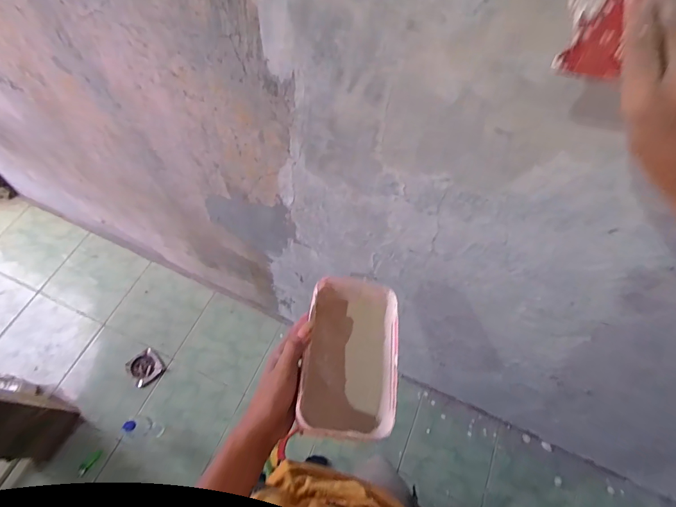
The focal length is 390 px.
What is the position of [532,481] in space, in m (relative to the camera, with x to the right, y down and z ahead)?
(0.689, 0.810, 1.390)

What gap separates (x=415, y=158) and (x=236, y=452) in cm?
43.5

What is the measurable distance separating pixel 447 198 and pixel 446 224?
63 millimetres

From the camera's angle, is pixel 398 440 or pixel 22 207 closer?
pixel 398 440

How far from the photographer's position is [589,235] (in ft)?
1.755

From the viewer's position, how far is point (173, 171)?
89.5cm

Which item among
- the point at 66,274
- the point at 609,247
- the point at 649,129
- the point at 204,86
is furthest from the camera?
the point at 66,274

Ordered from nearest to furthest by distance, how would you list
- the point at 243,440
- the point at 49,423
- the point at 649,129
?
the point at 649,129, the point at 243,440, the point at 49,423

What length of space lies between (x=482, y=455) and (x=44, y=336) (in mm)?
1602

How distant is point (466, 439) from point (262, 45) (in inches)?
55.02

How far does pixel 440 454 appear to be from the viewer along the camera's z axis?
1365 millimetres

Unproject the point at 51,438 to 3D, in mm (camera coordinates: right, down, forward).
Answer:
(-916, 590, 1251)

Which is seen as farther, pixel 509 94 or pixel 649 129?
pixel 509 94

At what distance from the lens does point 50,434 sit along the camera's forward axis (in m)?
1.243

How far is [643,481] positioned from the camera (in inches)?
52.64

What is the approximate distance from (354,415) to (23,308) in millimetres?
1539

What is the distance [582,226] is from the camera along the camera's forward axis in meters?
0.527

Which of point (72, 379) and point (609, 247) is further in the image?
point (72, 379)

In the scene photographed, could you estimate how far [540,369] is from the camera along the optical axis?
3.135 feet

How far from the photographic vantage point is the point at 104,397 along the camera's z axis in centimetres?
134.5

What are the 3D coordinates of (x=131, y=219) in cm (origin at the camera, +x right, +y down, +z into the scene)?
(-72.0, -12.0, 136.5)

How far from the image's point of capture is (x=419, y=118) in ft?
1.646

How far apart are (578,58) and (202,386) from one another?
1.431 meters
